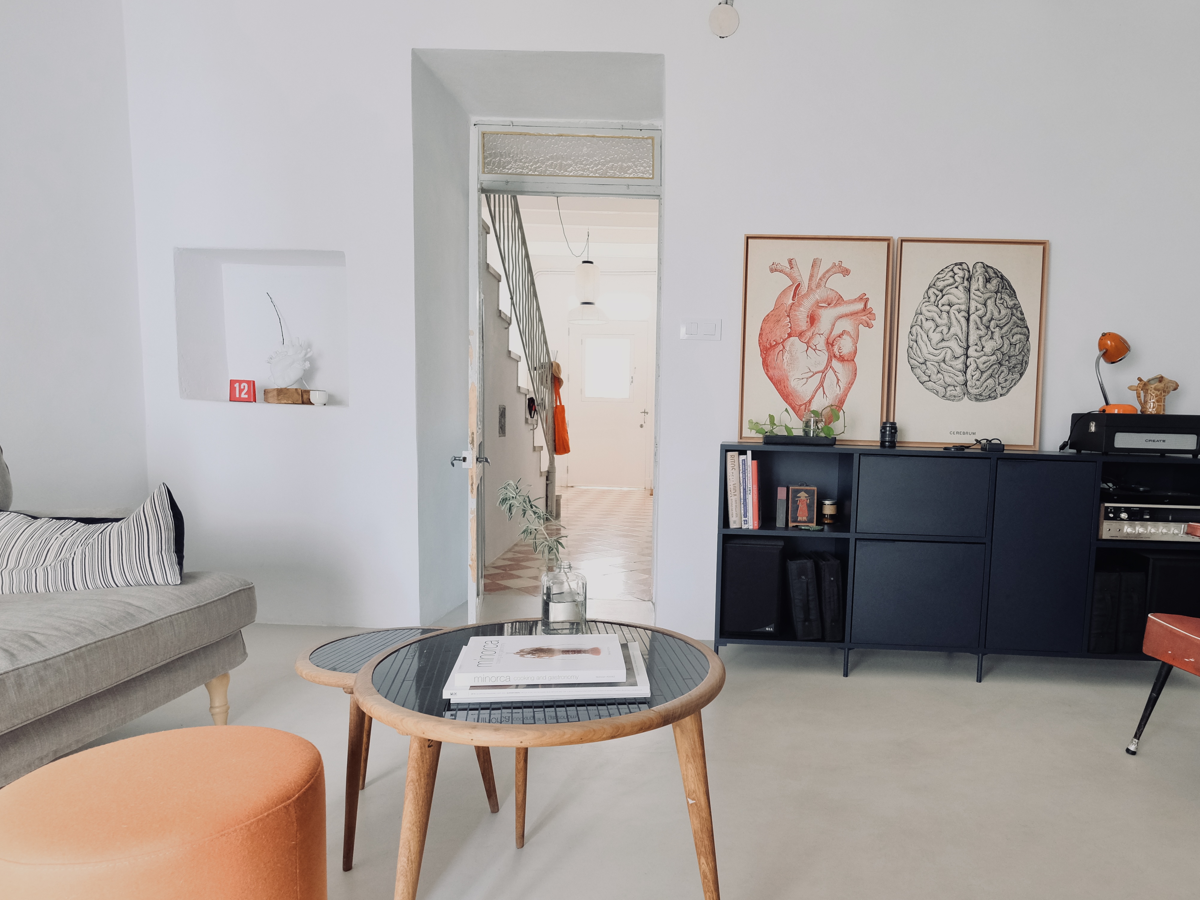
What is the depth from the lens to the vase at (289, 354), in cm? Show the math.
Edge pixels: (272, 299), (271, 385)
Actual span parallel to the image plane ≈ 36.2 cm
Span in pixels = √((272 − 271)² + (385 − 299)²) = 86 px
Focal length ≈ 750 px
Depth = focal length × actual span ÷ span in pixels = 750 × 36.2 ÷ 86 = 315.7 cm
